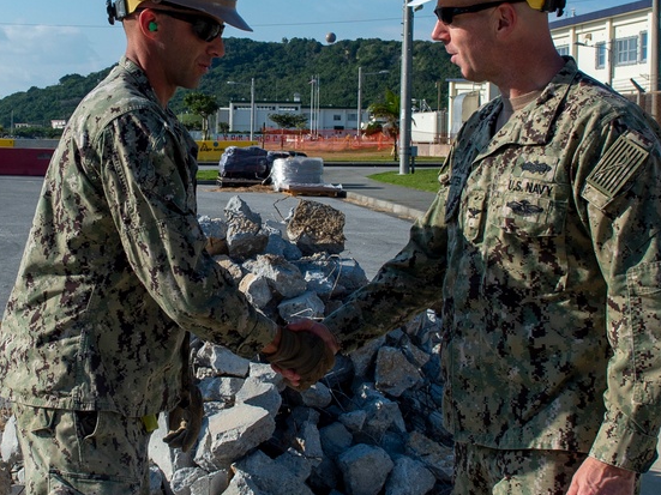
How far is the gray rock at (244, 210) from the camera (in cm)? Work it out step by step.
Endpoints: (224, 215), (260, 215)
Actual size ≈ 22.6 cm
Size in the image = 260 − 224 = 36 px
Focal length ≈ 1000 px
Depth = focal length × actual size ÷ size in the image = 1000 × 22.6 ÷ 36 = 627.8 cm
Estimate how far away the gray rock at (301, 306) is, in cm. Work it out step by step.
Endpoints: (277, 306), (325, 306)
Actual size ≈ 25.7 cm
Size in the image = 325 − 277 = 48 px
Depth = focal length × actual size ÷ size in the image = 1000 × 25.7 ÷ 48 = 535.4 cm
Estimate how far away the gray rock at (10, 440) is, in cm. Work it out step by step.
Endpoints: (8, 418), (16, 464)
Actual size ≈ 21.1 cm
Size in the image = √((16 − 8)² + (464 − 418)²) = 47 px
Depth = focal length × actual size ÷ size in the image = 1000 × 21.1 ÷ 47 = 448.9 cm
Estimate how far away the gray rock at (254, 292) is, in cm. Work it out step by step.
Endpoints: (244, 276), (272, 307)
Actual size ≈ 22.3 cm
Size in the image = √((272 − 244)² + (307 − 276)²) = 42 px
Depth = focal length × actual size ÷ size in the image = 1000 × 22.3 ÷ 42 = 531.0 cm
